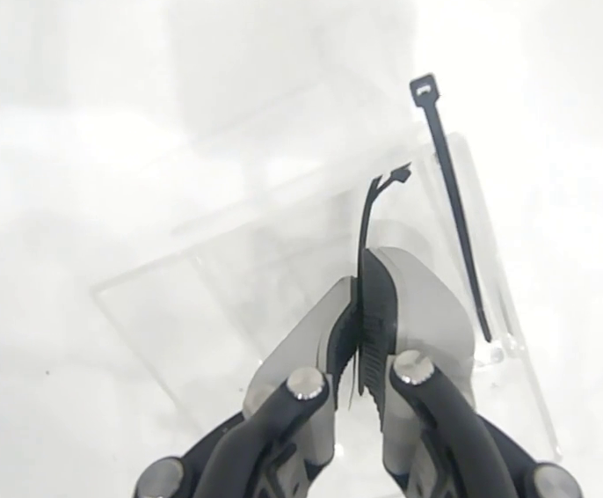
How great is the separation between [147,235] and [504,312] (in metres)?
0.125

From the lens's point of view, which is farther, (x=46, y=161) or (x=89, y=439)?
(x=89, y=439)

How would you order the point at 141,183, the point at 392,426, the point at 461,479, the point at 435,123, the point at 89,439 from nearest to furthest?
1. the point at 461,479
2. the point at 392,426
3. the point at 435,123
4. the point at 141,183
5. the point at 89,439

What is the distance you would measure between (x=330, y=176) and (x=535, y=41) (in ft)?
0.215

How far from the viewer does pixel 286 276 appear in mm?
137

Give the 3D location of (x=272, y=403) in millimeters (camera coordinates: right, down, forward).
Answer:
(-5, 32, 81)

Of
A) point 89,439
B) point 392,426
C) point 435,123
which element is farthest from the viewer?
point 89,439

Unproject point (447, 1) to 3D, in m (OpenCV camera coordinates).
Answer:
(0.038, -0.063, 0.100)

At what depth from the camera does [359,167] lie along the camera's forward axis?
119 mm

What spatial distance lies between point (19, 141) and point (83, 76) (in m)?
0.031

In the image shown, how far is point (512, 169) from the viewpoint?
0.360 ft

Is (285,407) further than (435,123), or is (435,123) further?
(435,123)

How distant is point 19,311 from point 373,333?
5.41 inches

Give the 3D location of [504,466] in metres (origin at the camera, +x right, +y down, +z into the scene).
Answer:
(0.037, 0.039, 0.063)

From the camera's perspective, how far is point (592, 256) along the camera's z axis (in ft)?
0.371

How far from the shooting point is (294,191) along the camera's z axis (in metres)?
0.126

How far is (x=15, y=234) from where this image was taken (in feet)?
0.495

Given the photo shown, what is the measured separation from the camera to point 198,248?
0.458ft

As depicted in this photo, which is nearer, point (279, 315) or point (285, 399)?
point (285, 399)

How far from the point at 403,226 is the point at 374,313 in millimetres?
34

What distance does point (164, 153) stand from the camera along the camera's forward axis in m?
0.130

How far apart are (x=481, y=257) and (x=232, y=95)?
0.091 m

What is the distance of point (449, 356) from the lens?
0.278 ft
